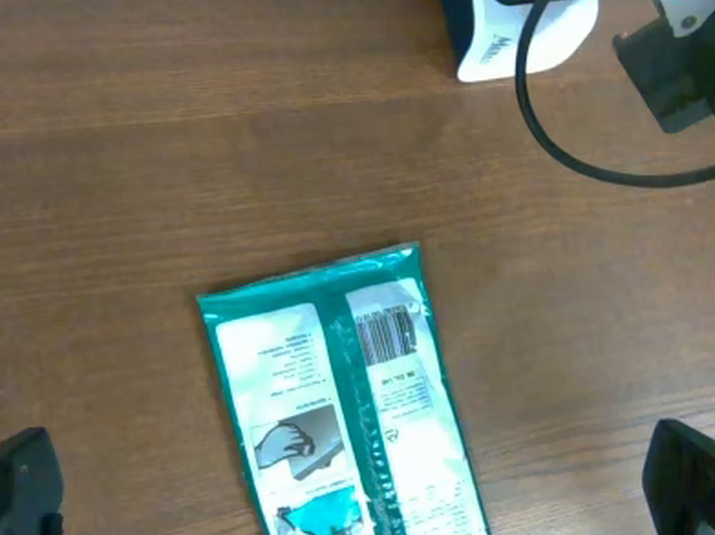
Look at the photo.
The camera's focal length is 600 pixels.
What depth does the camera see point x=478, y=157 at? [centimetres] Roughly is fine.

42 centimetres

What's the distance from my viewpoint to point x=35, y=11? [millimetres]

364 millimetres

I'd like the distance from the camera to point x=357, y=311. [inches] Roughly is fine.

15 inches

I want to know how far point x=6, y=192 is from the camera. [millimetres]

348 millimetres

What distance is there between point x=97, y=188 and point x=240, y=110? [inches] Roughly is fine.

4 inches

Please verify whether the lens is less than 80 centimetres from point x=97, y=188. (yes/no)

Yes

